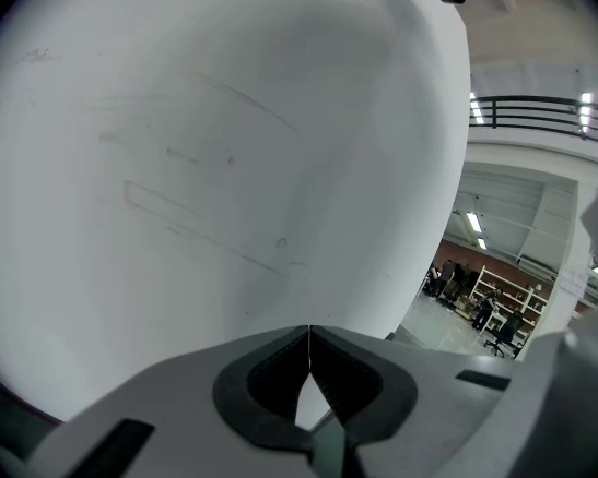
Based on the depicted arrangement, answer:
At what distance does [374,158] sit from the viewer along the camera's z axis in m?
0.19

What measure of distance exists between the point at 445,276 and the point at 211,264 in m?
6.52

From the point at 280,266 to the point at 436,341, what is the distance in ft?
11.74

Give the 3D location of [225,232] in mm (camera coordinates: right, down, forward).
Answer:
(-67, -6, 145)

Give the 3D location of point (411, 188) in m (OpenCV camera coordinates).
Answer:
(0.181, -0.084, 0.229)

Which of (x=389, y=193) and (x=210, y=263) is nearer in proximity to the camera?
(x=210, y=263)

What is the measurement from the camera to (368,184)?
19.5 cm

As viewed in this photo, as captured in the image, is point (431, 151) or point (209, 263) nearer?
point (209, 263)

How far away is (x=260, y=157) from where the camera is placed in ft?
0.46

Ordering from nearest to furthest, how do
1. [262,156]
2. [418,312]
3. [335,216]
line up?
[262,156], [335,216], [418,312]

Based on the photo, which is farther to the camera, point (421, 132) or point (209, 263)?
point (421, 132)

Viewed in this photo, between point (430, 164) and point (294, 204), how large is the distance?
0.876 feet

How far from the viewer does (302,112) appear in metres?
0.14

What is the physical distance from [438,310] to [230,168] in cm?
517.8

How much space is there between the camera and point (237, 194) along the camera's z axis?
14.1 centimetres

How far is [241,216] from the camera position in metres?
0.15

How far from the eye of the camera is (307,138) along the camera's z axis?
150mm

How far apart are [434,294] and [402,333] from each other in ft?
14.00

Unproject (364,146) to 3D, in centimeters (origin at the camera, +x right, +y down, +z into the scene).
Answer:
(7.8, -11.3, 17.6)

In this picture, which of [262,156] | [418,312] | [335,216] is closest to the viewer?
[262,156]

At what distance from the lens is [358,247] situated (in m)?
0.22

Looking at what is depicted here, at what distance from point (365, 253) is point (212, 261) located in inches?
7.78

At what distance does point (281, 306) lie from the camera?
0.643ft
